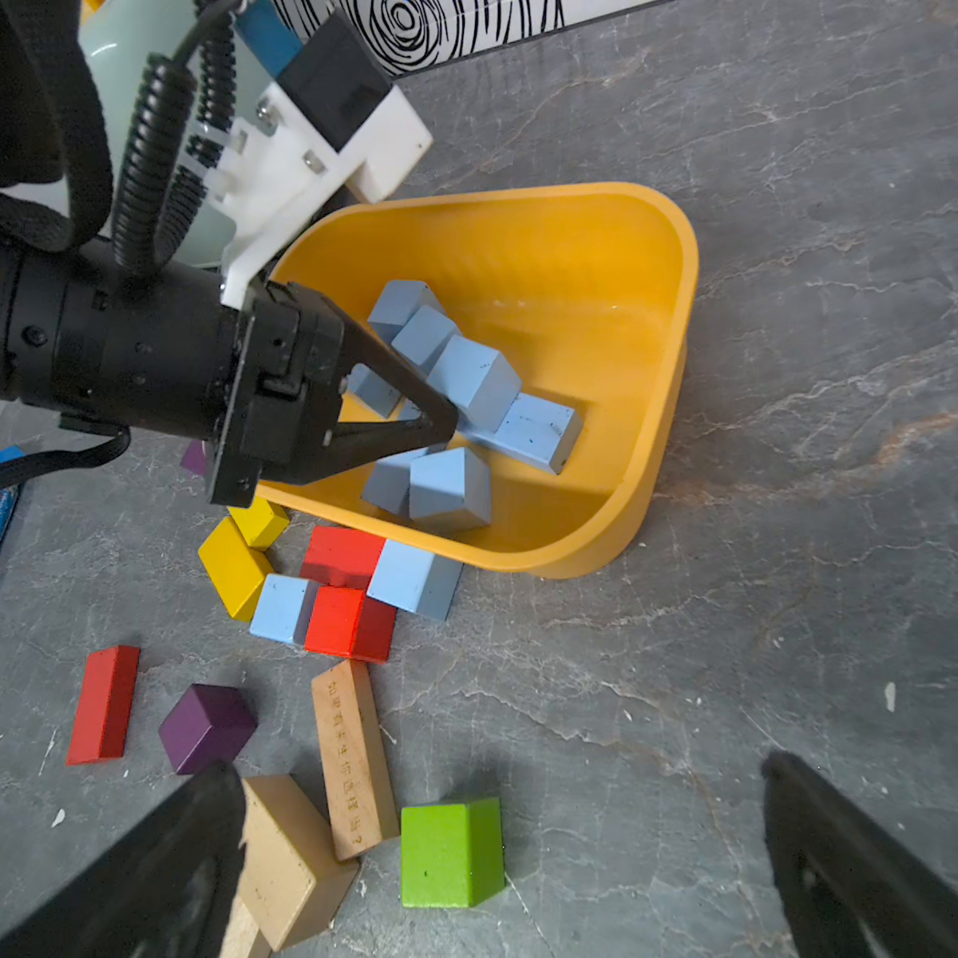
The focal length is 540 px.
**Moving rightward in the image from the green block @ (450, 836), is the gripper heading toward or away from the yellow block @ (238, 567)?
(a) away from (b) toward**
a

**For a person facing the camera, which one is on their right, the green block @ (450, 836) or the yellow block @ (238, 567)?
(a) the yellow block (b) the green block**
a

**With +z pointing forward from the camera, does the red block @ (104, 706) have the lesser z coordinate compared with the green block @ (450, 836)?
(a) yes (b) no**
b

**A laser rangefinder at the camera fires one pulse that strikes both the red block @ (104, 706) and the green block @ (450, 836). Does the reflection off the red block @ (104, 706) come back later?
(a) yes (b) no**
a

